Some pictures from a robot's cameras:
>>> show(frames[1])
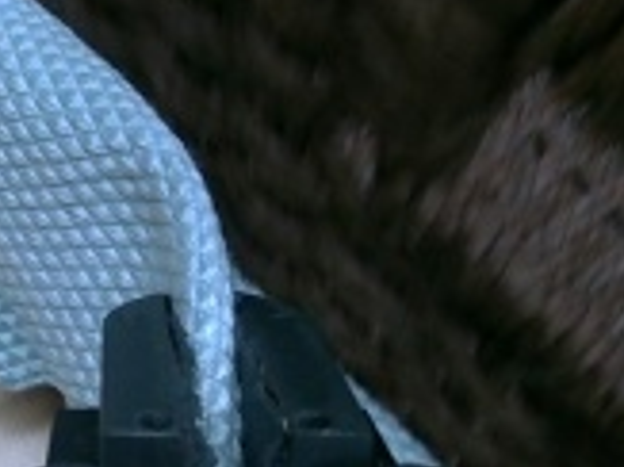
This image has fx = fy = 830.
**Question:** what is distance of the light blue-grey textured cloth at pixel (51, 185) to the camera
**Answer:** 0.104 meters

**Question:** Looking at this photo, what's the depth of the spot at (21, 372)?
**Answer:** 0.136 meters

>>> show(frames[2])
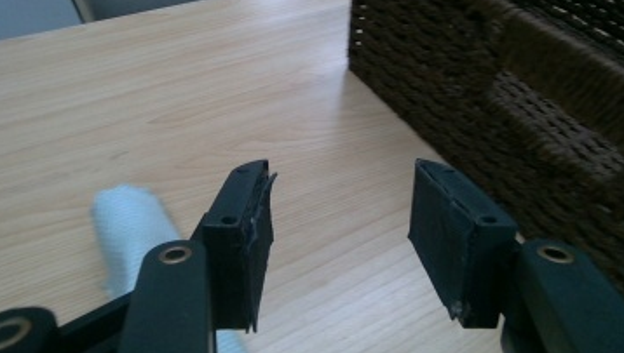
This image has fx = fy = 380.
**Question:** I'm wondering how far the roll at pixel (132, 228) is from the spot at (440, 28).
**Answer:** 0.223 meters

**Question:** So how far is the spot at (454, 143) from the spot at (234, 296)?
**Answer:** 0.232 meters

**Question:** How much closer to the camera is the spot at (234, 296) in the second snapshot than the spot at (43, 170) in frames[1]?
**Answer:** 0.029 meters

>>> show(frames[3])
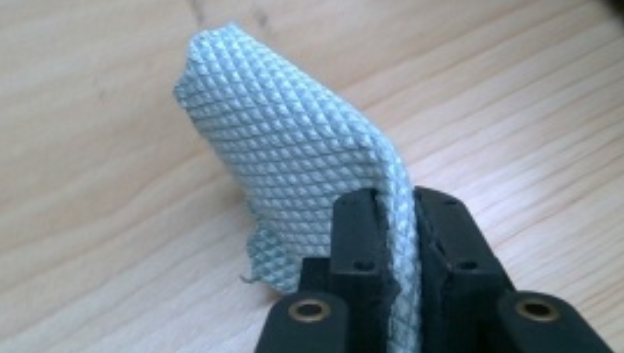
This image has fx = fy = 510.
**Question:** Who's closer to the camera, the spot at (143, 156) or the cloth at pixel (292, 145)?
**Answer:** the cloth at pixel (292, 145)

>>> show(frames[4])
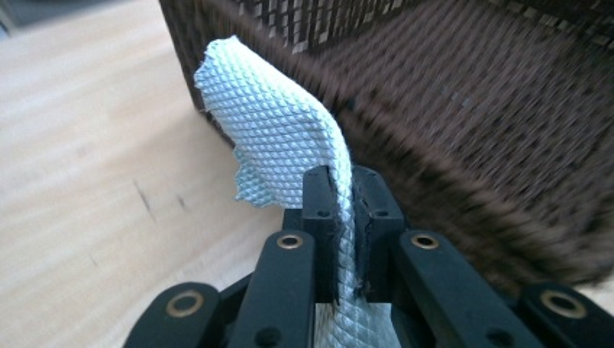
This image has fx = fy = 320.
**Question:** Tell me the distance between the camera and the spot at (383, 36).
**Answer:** 0.337 meters

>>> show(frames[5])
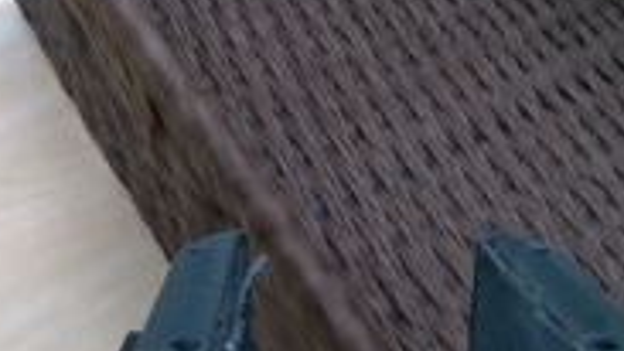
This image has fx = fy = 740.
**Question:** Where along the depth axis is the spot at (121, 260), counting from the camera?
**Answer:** 0.253 meters

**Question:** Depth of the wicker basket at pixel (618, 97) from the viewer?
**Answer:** 0.302 meters

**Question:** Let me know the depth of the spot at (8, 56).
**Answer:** 0.325 meters

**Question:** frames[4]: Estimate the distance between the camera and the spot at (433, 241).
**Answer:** 0.072 meters

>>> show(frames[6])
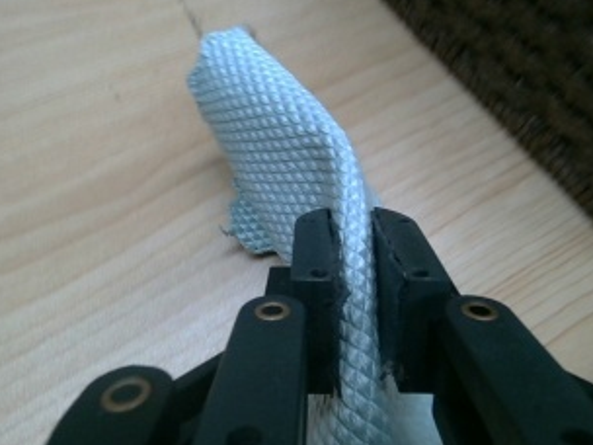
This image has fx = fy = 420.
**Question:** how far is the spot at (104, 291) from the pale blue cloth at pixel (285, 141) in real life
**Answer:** 0.080 meters

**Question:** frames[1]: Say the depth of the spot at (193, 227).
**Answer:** 0.095 meters

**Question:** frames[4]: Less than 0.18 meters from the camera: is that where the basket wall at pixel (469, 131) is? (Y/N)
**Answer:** N

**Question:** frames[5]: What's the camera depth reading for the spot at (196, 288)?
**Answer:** 0.087 meters

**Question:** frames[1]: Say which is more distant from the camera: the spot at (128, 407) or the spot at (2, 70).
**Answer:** the spot at (2, 70)

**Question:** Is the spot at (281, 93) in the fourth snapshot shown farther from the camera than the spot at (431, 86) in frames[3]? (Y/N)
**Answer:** N

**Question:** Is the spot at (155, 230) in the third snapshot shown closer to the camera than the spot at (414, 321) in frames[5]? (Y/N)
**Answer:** Y

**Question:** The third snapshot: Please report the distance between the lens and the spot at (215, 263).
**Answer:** 0.150 meters

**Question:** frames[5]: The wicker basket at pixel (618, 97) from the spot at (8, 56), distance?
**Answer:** 0.256 meters

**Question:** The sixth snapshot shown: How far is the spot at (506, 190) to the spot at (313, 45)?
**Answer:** 0.100 meters

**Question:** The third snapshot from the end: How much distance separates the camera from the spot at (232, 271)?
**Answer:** 0.197 meters

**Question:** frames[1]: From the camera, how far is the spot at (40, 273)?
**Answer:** 0.113 meters

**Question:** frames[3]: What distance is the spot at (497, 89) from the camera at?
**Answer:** 0.177 meters

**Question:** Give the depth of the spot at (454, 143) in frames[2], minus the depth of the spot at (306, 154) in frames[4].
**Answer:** 0.159 meters

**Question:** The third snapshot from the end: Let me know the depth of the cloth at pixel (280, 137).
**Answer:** 0.114 meters

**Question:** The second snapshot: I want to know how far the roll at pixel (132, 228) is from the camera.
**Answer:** 0.195 meters

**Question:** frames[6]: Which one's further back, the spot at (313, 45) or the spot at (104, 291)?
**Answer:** the spot at (313, 45)

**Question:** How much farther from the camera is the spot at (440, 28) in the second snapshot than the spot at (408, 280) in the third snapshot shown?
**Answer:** 0.161 meters

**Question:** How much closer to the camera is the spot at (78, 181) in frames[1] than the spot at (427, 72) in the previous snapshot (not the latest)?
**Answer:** 0.207 meters

